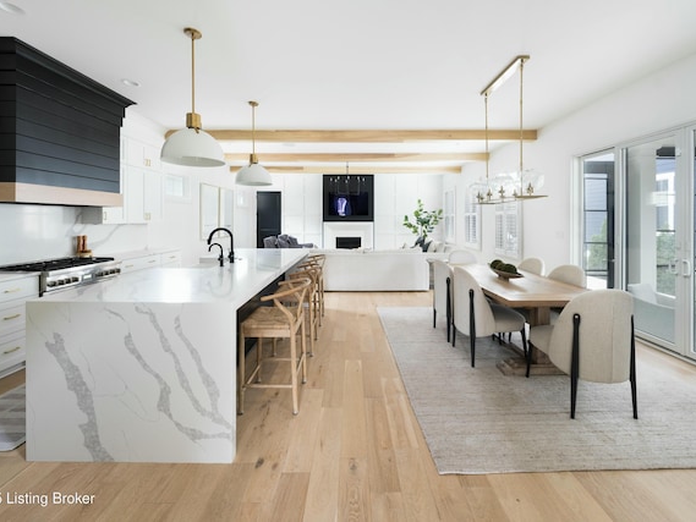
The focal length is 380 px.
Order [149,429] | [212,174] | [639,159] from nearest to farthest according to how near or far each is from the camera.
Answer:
[149,429] < [639,159] < [212,174]

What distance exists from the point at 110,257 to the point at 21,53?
6.97 ft

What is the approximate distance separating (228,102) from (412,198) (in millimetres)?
7493

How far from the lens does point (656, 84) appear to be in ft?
11.8

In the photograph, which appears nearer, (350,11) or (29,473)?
(29,473)

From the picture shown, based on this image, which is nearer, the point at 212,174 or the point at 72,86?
the point at 72,86

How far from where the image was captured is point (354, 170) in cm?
980

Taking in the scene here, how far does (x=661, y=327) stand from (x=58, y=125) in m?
6.12

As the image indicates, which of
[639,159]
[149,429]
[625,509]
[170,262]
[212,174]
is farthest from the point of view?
[212,174]

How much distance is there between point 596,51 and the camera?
10.3ft

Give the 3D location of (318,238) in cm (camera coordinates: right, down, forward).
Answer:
(-87, -66, 1117)

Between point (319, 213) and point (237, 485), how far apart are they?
32.0 feet

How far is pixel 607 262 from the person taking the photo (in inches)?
174

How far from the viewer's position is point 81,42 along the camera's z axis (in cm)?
304

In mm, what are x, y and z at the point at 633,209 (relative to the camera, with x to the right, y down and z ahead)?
(3067, -553, 4037)

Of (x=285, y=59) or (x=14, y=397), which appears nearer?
(x=14, y=397)

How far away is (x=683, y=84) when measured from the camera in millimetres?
3305

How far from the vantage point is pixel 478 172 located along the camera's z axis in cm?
838

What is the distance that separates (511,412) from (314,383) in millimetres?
1384

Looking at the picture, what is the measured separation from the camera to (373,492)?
1.68m

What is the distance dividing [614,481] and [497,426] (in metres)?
0.60

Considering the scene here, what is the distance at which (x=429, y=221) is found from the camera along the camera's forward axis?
10.7m

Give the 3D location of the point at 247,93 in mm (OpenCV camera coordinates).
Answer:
(-1110, -1857, 4166)
